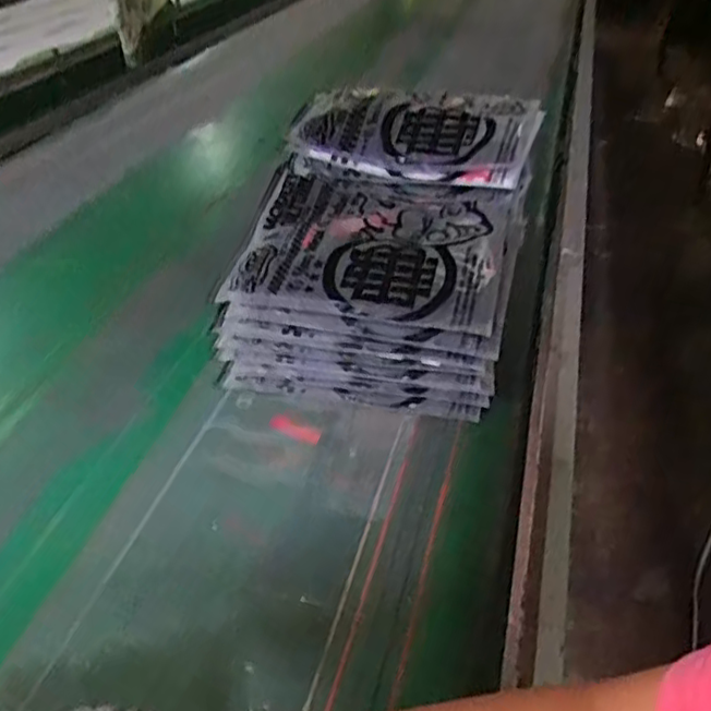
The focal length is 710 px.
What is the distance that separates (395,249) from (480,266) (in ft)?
0.332

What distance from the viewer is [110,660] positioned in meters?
0.574

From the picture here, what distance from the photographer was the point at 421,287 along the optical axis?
0.775 m

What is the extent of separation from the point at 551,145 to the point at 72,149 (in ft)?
3.614

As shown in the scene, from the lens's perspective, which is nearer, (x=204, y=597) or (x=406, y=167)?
(x=204, y=597)

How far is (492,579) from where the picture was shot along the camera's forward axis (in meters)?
0.710

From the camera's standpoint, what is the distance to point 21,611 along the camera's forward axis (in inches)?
25.01

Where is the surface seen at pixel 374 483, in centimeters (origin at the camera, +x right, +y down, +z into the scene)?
(2.0, 13.1, 72.7)

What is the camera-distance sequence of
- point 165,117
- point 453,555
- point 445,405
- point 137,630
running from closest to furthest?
point 137,630, point 453,555, point 445,405, point 165,117

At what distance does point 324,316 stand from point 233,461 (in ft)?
0.619

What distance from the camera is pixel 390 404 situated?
32.55 inches

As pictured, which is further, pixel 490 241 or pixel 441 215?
pixel 441 215

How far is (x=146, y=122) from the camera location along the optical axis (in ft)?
6.132

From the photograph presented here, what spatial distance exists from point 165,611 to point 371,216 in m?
0.506

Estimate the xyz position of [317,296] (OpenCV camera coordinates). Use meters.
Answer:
(-0.041, -0.065, 0.780)

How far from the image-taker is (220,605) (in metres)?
0.607

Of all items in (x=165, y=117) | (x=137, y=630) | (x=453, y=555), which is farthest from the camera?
(x=165, y=117)

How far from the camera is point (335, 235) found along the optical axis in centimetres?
84.9

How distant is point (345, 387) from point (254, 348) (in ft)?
0.376

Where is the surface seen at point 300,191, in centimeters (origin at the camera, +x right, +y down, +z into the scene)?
(-7.1, -21.3, 92.0)

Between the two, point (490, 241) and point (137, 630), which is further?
point (490, 241)

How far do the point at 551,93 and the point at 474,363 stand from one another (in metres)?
1.355

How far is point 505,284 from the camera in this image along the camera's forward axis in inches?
31.80
